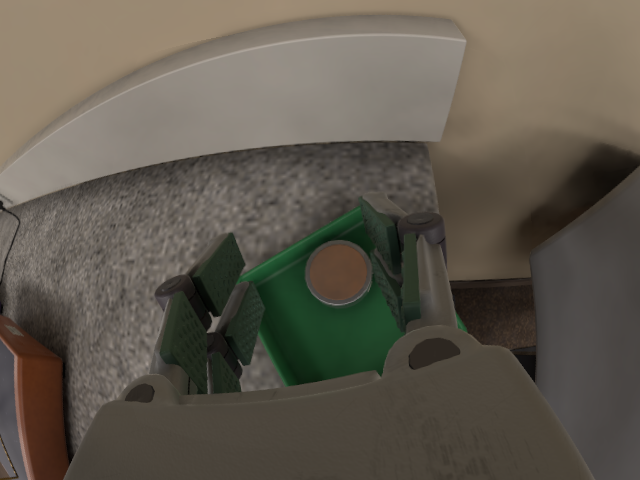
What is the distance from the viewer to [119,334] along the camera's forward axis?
248mm

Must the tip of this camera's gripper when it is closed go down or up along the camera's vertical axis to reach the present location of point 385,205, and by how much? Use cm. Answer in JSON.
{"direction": "up", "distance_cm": 2.9}

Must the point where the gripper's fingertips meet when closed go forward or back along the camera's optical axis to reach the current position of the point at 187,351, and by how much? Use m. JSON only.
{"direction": "back", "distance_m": 0.063}

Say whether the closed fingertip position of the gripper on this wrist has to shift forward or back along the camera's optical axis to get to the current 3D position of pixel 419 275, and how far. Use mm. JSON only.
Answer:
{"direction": "back", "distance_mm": 70}

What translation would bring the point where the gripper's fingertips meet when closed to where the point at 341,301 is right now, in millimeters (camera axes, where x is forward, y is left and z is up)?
(75, -23, -32)

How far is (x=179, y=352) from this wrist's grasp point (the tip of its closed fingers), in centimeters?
7.7

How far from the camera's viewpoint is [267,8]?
146 millimetres

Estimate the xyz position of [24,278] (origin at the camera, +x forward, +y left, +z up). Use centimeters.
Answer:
(32.6, 64.4, -8.4)

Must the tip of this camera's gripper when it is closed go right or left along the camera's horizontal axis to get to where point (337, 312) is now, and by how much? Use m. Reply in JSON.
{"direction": "right", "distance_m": 0.021}

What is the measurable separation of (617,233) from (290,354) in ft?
1.150

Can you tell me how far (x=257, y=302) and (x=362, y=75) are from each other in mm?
167

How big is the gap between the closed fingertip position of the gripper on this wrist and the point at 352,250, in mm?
93

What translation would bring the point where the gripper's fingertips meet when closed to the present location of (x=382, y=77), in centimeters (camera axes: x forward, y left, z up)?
(3.8, -5.1, 13.2)

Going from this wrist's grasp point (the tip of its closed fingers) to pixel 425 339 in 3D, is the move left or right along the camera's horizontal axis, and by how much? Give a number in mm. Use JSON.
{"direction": "right", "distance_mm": 23}

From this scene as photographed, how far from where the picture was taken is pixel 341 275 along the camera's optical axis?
0.687 feet

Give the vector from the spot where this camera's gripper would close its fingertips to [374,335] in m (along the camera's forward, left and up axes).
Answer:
(0.082, -0.051, -0.064)

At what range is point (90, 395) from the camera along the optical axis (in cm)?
22.3

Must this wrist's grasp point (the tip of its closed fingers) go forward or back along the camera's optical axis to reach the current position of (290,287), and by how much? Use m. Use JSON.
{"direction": "forward", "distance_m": 0.107}

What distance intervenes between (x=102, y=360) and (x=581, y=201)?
79.9 centimetres

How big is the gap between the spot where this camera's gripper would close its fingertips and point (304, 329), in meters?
0.111
